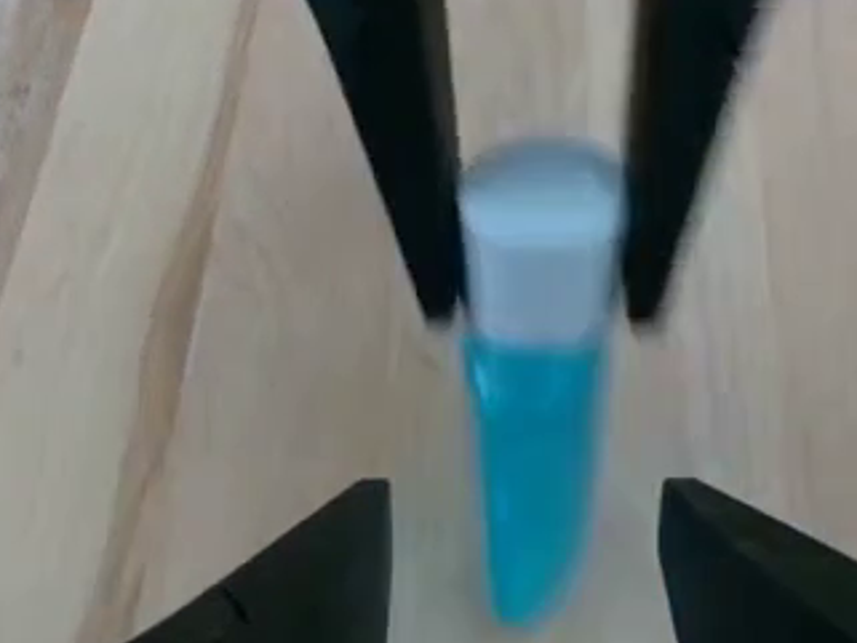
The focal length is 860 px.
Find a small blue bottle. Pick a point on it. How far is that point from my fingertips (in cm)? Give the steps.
Where the fingertips would meet: at (525, 510), depth: about 10.9 cm
Small blue bottle: at (540, 188), depth: about 10.9 cm
Forward = object depth - fingertip depth = 10.9 - 10.9 = 0.0 cm
Right of the fingertips: about 0.2 cm
Down from the fingertips: about -4.1 cm
Straight-line distance = sqrt(forward^2 + right^2 + down^2) = sqrt(0.0^2 + 0.2^2 + (-4.1)^2) = 4.1 cm
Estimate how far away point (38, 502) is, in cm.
18.7
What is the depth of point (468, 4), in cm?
24.5
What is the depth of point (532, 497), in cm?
13.7
